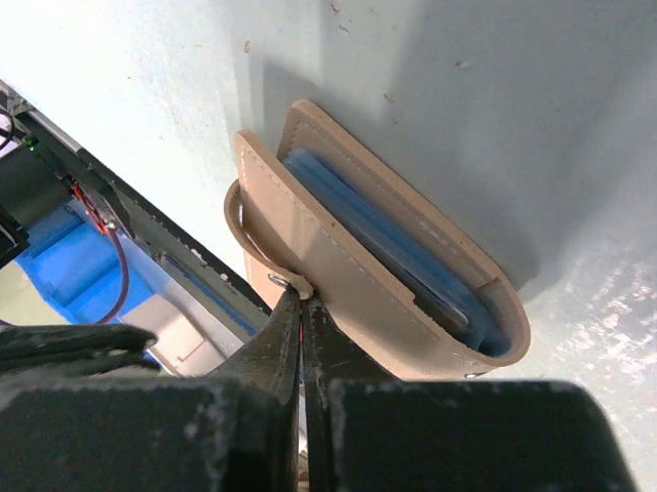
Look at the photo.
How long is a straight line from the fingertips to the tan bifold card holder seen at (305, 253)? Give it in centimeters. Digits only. 3.7
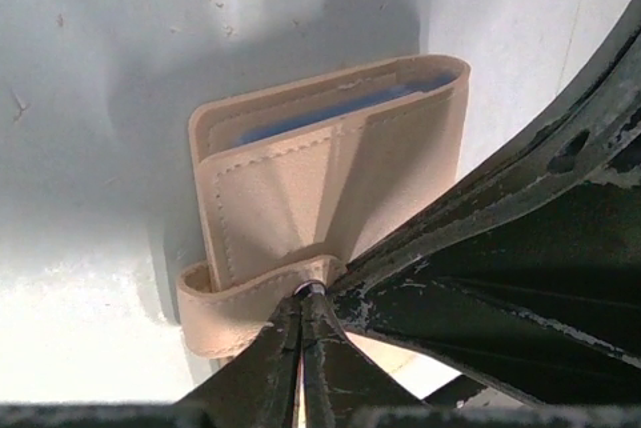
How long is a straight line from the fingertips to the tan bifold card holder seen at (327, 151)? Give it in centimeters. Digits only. 4.3
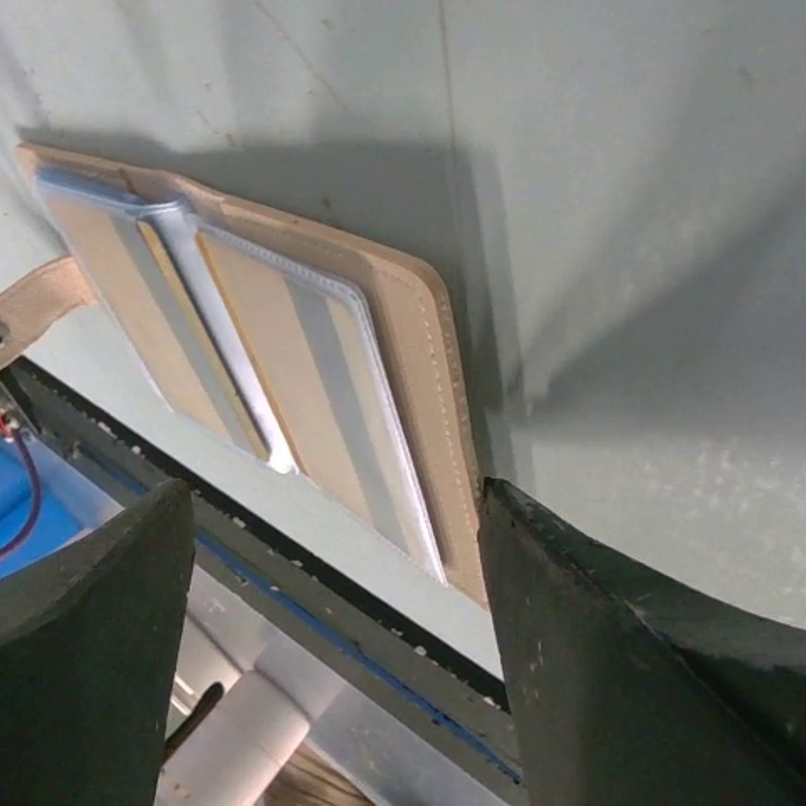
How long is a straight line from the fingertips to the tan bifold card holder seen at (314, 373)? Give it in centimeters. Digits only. 3.0
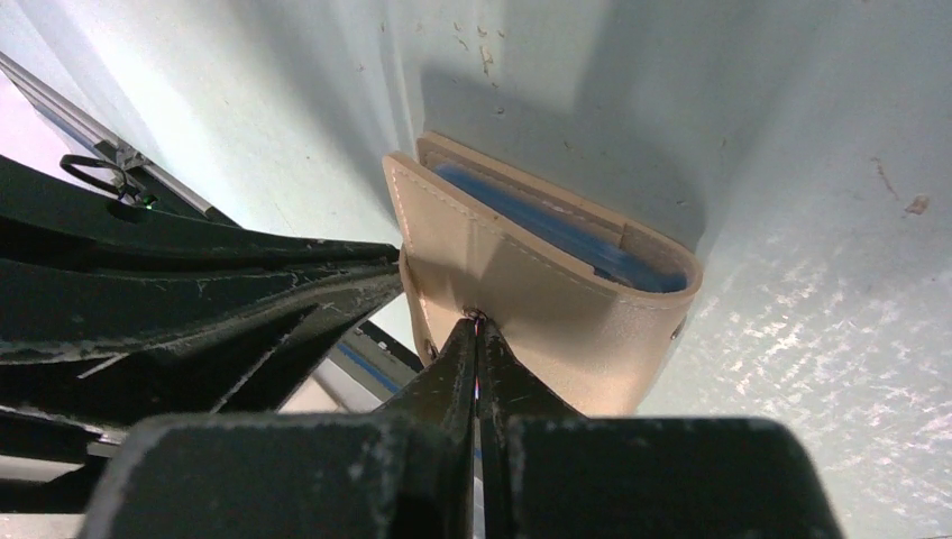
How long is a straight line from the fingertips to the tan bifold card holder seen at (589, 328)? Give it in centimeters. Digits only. 5.0
